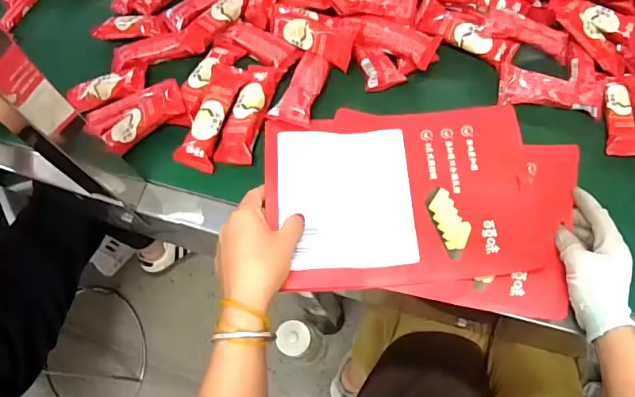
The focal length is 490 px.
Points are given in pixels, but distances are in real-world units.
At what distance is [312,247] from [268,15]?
0.330 metres

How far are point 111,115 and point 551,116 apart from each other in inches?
22.59

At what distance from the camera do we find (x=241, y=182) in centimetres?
56.1

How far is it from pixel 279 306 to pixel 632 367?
33.65 inches

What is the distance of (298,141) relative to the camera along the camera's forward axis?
1.817ft

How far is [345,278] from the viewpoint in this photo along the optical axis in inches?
19.30

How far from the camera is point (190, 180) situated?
0.575m

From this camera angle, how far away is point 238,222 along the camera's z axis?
0.456 m

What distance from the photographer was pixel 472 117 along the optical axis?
21.88 inches

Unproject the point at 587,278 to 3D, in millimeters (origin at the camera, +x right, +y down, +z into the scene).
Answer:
(262, 74, 419)

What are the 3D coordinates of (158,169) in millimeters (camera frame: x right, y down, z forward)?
(-201, -39, 590)

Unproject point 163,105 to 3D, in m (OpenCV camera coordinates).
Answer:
(-0.190, -0.115, 0.572)

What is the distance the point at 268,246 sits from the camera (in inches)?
17.66

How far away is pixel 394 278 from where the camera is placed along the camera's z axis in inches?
19.45

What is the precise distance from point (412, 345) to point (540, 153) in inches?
11.74

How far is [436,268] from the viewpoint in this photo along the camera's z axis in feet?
1.623

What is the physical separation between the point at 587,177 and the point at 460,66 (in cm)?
23.6

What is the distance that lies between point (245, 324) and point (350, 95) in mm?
334
